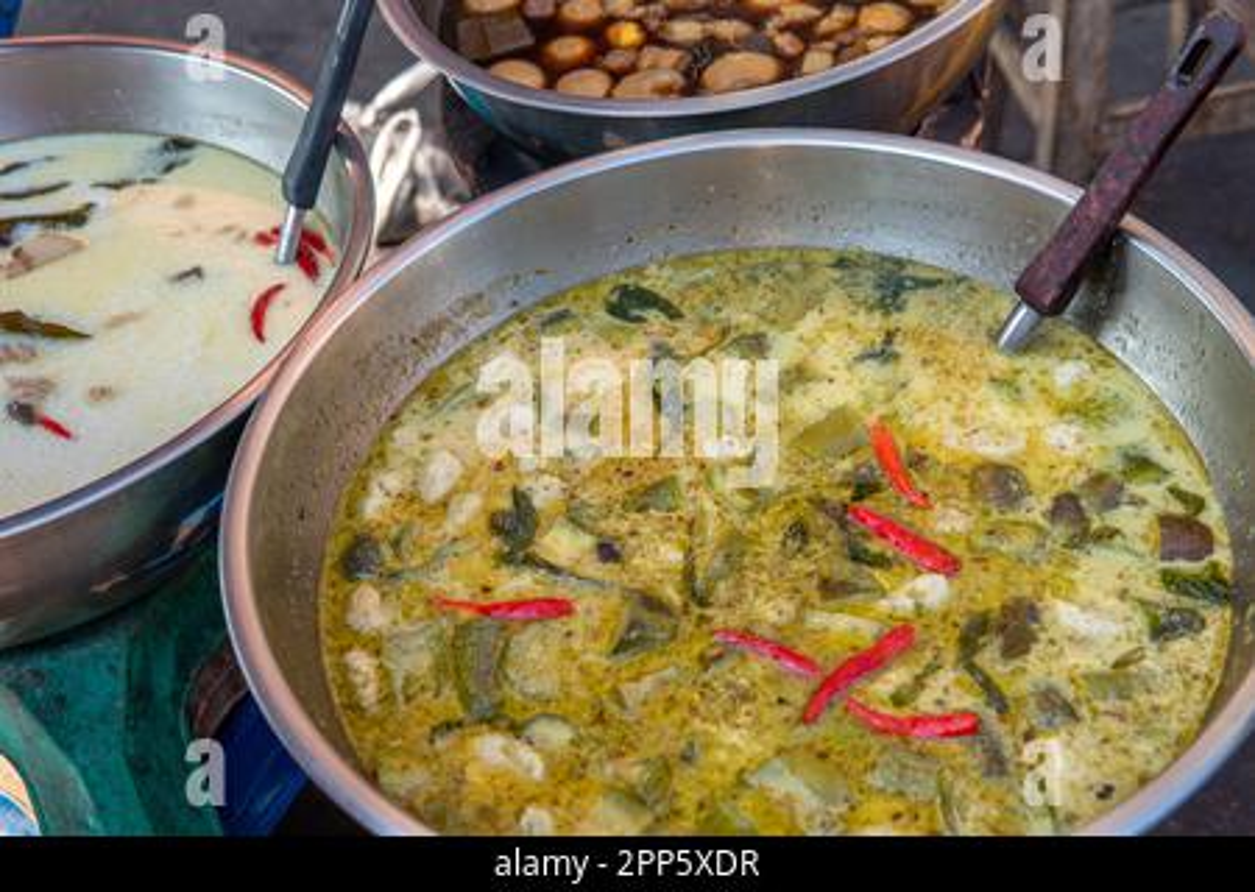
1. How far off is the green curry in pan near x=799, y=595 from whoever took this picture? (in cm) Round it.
The camera is 89 centimetres from the green curry in pan near x=799, y=595.
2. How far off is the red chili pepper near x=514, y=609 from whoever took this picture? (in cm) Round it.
The camera is 90 centimetres from the red chili pepper near x=514, y=609.
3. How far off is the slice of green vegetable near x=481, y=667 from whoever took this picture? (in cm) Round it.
The camera is 88 centimetres from the slice of green vegetable near x=481, y=667.
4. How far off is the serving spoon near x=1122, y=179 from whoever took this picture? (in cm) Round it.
The camera is 89 centimetres from the serving spoon near x=1122, y=179.
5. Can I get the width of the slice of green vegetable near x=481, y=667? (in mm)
My estimate is 18 millimetres.
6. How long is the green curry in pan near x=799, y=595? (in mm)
It's about 367 millimetres long.
